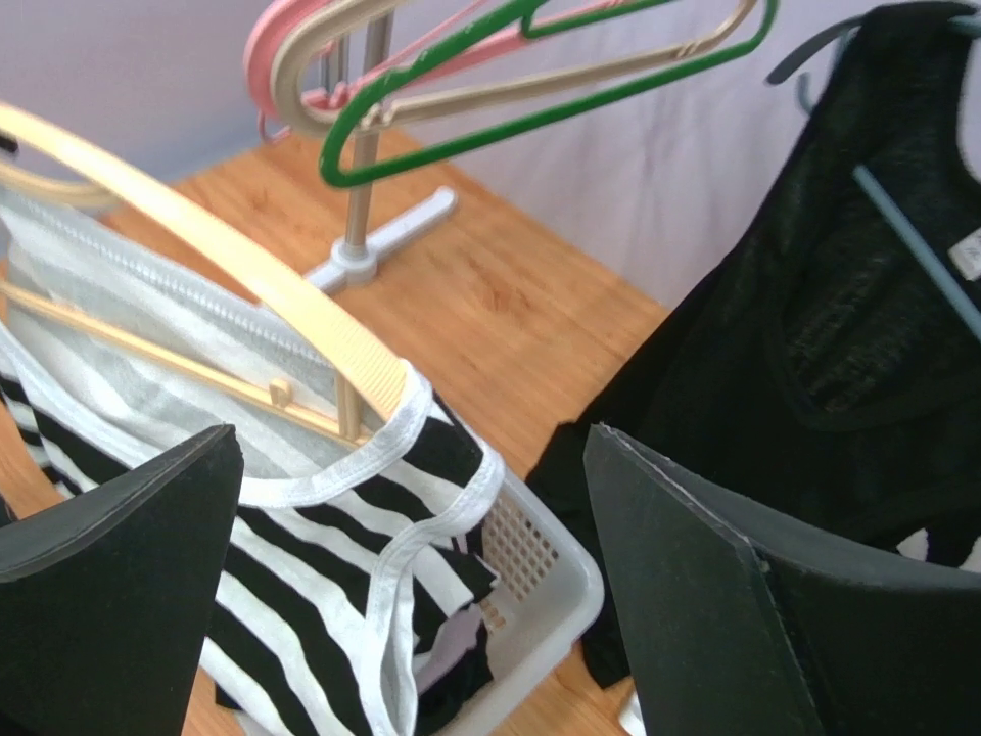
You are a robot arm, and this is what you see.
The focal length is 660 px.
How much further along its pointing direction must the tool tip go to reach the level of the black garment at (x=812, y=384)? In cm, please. 17.6 centimeters
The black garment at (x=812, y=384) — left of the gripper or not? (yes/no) no
